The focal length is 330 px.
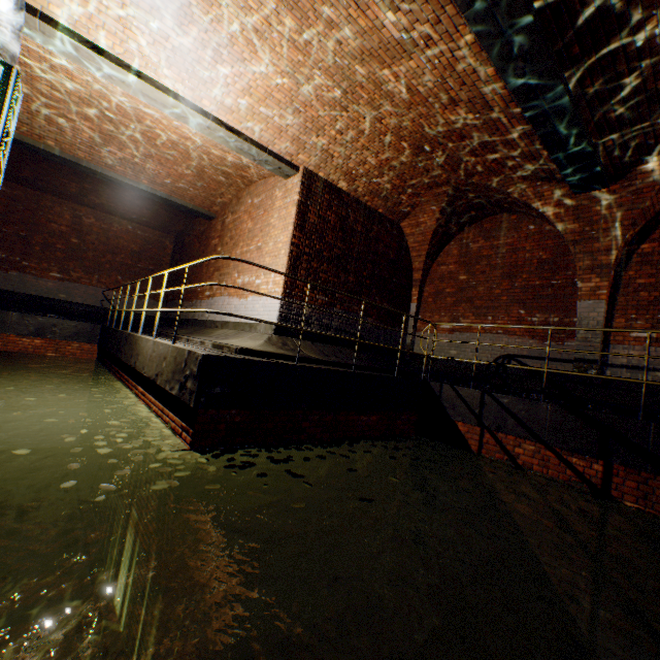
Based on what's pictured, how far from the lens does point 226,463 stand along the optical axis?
14.5 feet

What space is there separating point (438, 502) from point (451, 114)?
24.1ft

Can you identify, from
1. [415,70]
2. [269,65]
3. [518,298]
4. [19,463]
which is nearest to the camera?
[415,70]

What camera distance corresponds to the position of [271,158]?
23.9 feet

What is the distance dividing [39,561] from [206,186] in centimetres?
987

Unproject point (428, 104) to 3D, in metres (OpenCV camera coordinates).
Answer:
(1.69, -3.86, 5.66)

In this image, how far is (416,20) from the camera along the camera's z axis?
4180mm

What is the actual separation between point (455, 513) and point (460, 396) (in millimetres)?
2257

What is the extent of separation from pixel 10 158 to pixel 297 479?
13400 mm

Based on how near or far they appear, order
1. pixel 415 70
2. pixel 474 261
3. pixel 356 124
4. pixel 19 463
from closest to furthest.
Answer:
pixel 415 70, pixel 356 124, pixel 474 261, pixel 19 463

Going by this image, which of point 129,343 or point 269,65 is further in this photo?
point 129,343

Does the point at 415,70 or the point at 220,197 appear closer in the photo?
the point at 415,70

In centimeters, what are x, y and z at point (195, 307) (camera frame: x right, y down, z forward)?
(-472, -78, 1156)

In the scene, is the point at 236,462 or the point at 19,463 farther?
the point at 19,463

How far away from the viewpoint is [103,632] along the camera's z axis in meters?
4.87

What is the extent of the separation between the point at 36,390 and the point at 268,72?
38.4ft

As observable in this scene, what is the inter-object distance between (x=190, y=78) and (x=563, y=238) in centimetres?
853

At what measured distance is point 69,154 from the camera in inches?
349

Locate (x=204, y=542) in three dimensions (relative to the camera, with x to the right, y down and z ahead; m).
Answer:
(-1.62, 2.75, 4.27)

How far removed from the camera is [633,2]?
3.66m

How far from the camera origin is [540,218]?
8055 millimetres

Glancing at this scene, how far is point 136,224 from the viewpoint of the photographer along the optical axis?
14219mm

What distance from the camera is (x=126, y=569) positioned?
204 inches
